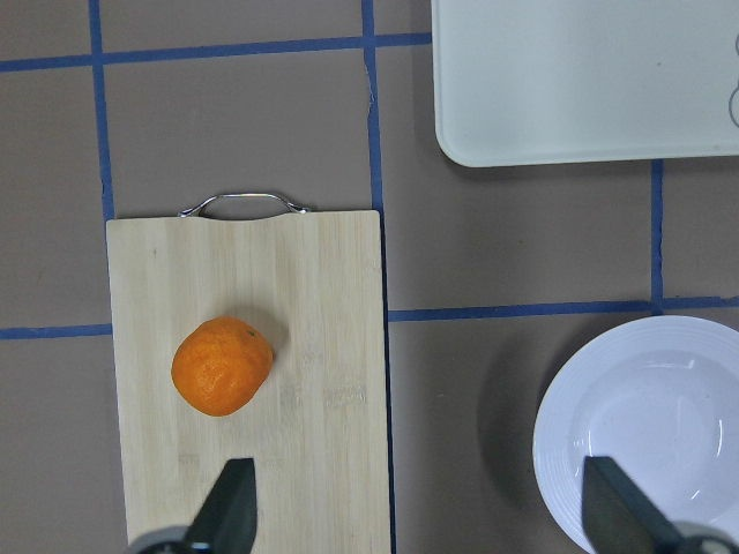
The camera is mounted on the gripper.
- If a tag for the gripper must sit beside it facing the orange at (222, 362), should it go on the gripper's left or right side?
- left
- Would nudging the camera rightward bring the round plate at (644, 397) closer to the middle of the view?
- yes
